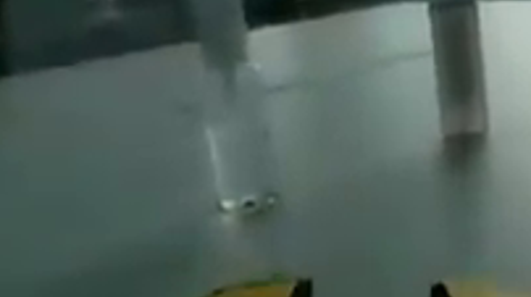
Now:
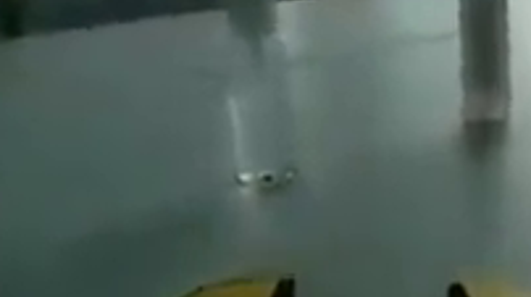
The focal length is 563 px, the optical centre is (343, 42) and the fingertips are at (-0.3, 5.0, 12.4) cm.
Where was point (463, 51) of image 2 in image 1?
[438, 67]
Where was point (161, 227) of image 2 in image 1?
[145, 259]
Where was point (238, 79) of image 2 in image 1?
[213, 109]
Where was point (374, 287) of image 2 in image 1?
out of view
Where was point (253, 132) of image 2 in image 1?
[232, 161]
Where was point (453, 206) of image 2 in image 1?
[435, 219]
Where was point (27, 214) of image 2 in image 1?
[17, 250]
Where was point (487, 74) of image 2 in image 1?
[464, 89]
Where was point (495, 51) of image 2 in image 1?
[470, 65]
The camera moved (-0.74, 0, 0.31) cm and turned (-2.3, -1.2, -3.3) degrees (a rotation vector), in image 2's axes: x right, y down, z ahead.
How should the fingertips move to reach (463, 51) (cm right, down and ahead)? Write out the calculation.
Match in image 1: (438, 67)
Lens distortion: too large to triangulate
Depth by eye ≈ 32.4 cm
Right of the camera = (x − centre x) × depth / focal length = (463 − 343) × 32.4 / 563 = 6.9 cm
Down from the camera = (y − centre y) × depth / focal length = (51 − 42) × 32.4 / 563 = 0.5 cm
From the fingertips = (right, down, depth) − fingertips = (6.9, 0.5, 32.4) − (-0.3, 5.0, 12.4) = (7.2, -4.5, 20.0) cm
Is that point where the fingertips would close? no
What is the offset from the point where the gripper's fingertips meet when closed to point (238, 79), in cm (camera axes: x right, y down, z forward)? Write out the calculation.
Match in image 1: (213, 109)
Lens distortion: too large to triangulate
Depth by eye ≈ 26.2 cm
Right of the camera = (x − centre x) × depth / focal length = (238 − 343) × 26.2 / 563 = -4.9 cm
Down from the camera = (y − centre y) × depth / focal length = (79 − 42) × 26.2 / 563 = 1.7 cm
From the fingertips = (right, down, depth) − fingertips = (-4.9, 1.7, 26.2) − (-0.3, 5.0, 12.4) = (-4.6, -3.3, 13.8) cm
Is that point where the fingertips would close? no
